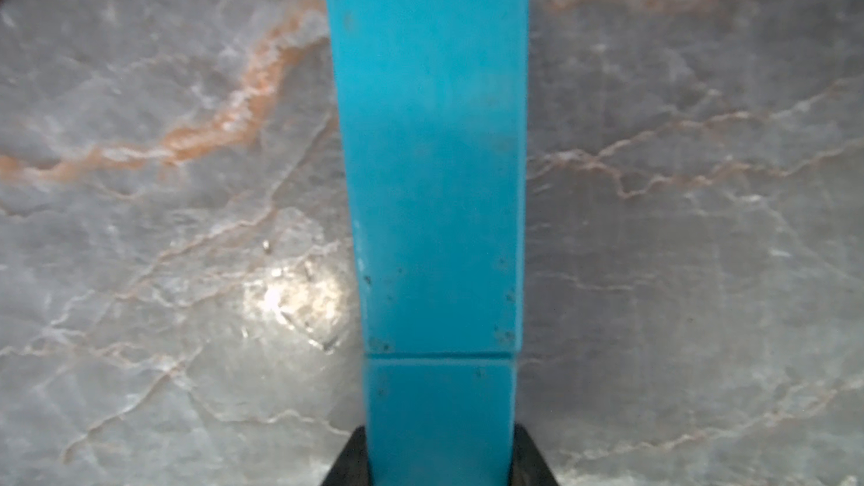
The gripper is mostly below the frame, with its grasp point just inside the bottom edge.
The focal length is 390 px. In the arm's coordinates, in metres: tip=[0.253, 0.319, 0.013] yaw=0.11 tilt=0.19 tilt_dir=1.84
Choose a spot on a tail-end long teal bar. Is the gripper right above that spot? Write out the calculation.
Tail-end long teal bar: pixel (437, 397)
Going straight down, the gripper lands at: (436, 454)
Offset right in the image ≈ 0.000 m
Offset up in the image ≈ 0.024 m
Image right, in the arm's axes = (cos(yaw), sin(yaw)) = (cos(0.11), sin(0.11)) = (0.994, 0.110)
Image up, in the arm's axes = (-sin(yaw), cos(yaw)) = (-0.110, 0.994)
Move = offset right * image right + offset up * image up = 0.000 * (0.994, 0.110) + 0.024 * (-0.110, 0.994) = (-0.003, 0.024) m
New position = tip + move = (0.253, 0.319) + (-0.003, 0.024) = (0.250, 0.343) m
Distance to move = sqrt((-0.003)^2 + 0.024^2) = 0.024 m
Lined up (within 0.02 m)? 0.024 >= 0.02, so no
